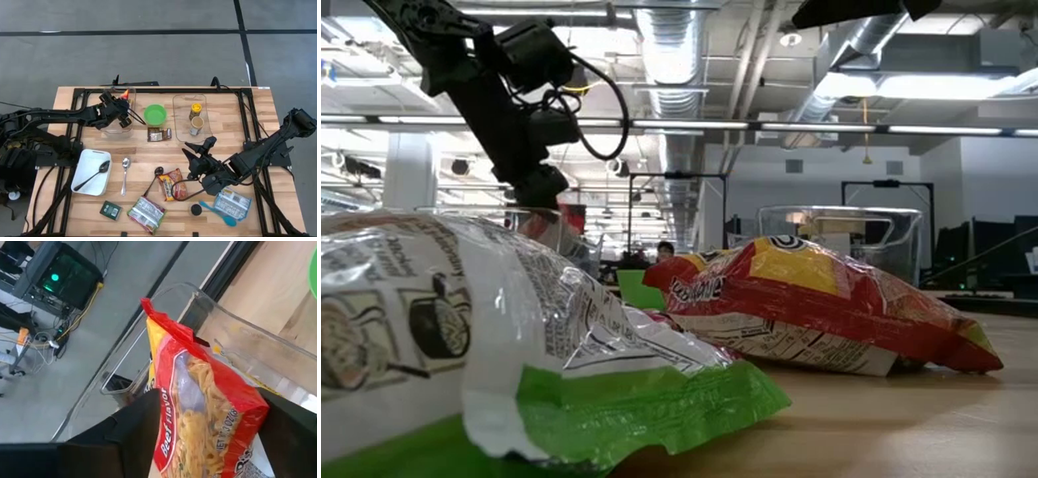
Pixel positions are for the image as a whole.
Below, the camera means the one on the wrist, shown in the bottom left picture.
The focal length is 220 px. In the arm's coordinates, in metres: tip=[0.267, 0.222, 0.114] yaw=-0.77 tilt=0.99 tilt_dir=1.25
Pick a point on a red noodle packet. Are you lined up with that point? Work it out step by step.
Red noodle packet: at (204, 402)
Where the gripper would land if it went straight down: (209, 395)
Error right in the image ≈ 0.006 m, ignoring height (the point only appears left of the landing spot because of the viewpoint)
Error up in the image ≈ -0.009 m
Image right, in the arm's axes = (cos(yaw), sin(yaw)) = (cos(-0.77), sin(-0.77)) = (0.718, -0.696)
Image up, in the arm's axes = (-sin(yaw), cos(yaw)) = (0.696, 0.718)
Move = error right × image right + error up × image up = 0.006 × (0.718, -0.696) + (-0.009) × (0.696, 0.718) = (-0.002, -0.011) m
Target = tip + move = (0.267, 0.222) + (-0.002, -0.011) = (0.265, 0.211) m
Length of the move = √((-0.002)² + (-0.011)²) = 0.011 m
Lined up (within 0.02 m)? 0.011 < 0.02, so yes
